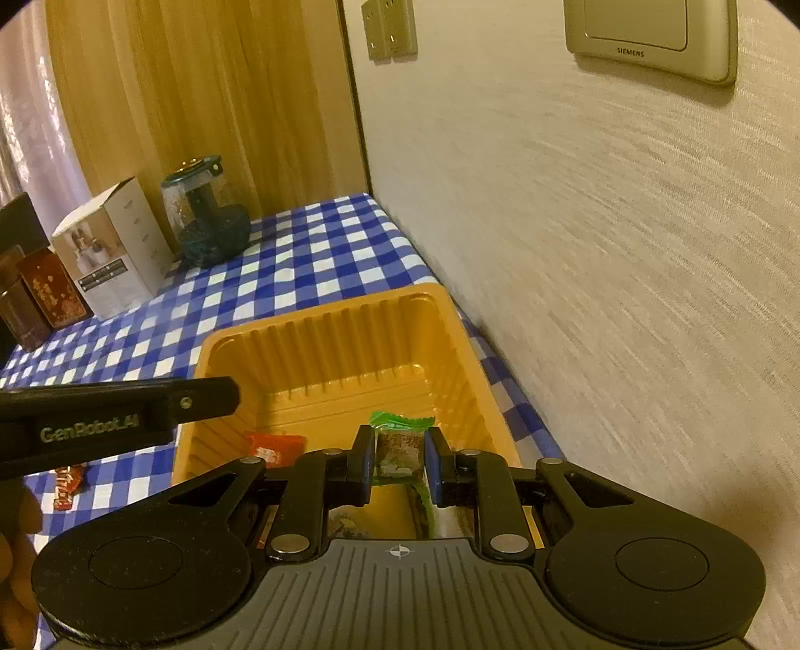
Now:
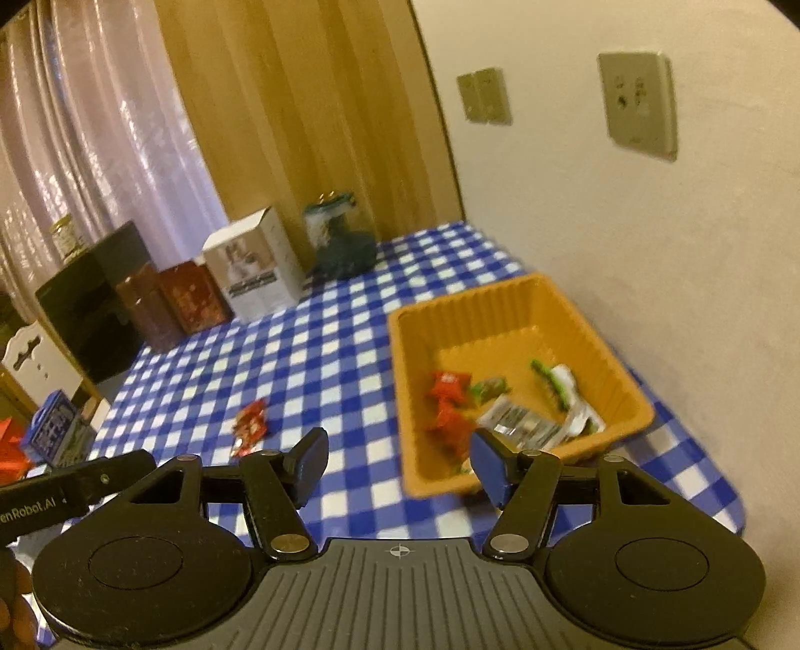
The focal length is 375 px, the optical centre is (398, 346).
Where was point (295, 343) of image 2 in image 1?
[135, 355]
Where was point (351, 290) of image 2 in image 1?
[209, 283]
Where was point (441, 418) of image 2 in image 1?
hidden
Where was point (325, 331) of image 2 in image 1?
[166, 341]
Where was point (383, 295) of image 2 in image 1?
[240, 293]
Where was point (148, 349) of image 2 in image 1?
[20, 345]
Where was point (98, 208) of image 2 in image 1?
[10, 174]
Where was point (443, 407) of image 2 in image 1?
hidden
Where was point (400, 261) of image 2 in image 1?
[276, 244]
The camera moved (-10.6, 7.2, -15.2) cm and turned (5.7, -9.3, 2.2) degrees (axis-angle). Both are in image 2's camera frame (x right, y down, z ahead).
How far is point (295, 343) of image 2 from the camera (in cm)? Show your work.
Same point in image 1: (135, 355)
Lens distortion: too large to triangulate
Depth by eye ≈ 60.6 cm
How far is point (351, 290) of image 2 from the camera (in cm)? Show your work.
Same point in image 1: (209, 283)
Lens distortion: too large to triangulate
Depth by eye ≈ 69.3 cm
